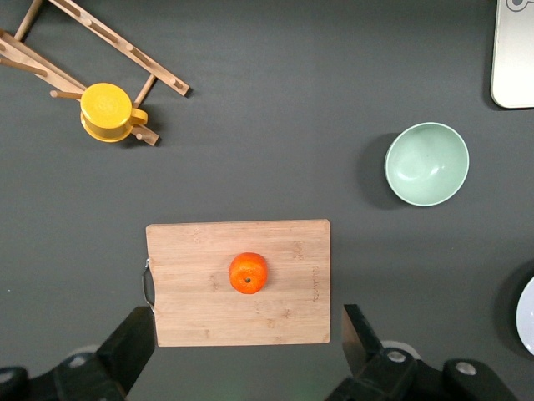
(1) I need the approach-axis distance from the fingertips to the orange near (248, 272).
Options: 0.363 meters | 0.122 meters | 0.175 meters | 0.252 meters
Solution: 0.363 meters
(2) How far do the fingertips need to slide left or right to match up with the orange near (248, 272)?
Options: left by 0.025 meters | right by 0.025 meters
Solution: left by 0.025 meters
